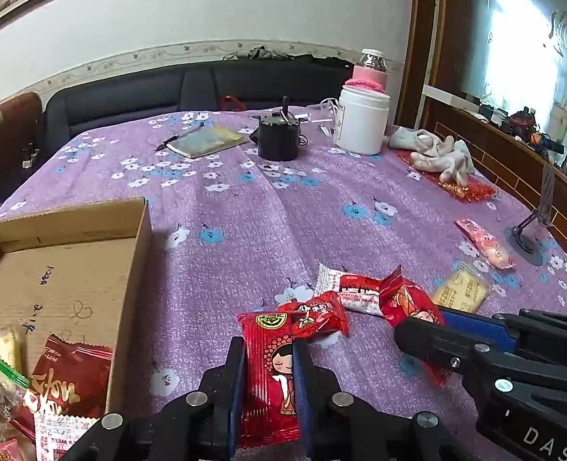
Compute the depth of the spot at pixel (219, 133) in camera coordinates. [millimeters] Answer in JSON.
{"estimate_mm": 441}
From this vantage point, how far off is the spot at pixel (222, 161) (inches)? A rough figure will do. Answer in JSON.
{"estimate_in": 15}
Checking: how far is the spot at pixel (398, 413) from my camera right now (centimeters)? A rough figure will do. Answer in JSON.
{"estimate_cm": 13}
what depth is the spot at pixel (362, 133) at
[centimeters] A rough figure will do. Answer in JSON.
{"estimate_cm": 43}
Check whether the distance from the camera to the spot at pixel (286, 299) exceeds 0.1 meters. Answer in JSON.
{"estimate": true}
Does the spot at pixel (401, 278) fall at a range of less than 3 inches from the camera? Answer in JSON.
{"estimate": false}
